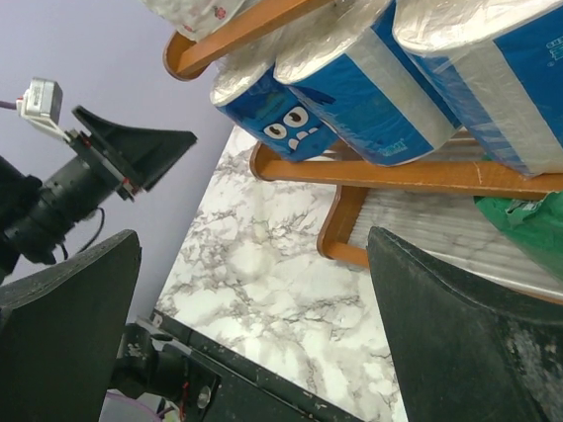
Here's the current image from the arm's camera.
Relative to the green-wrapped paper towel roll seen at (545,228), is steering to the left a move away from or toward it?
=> away from
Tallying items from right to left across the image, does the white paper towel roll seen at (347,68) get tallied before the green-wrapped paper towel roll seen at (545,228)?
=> no
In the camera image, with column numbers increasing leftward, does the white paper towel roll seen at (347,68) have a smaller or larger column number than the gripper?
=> smaller
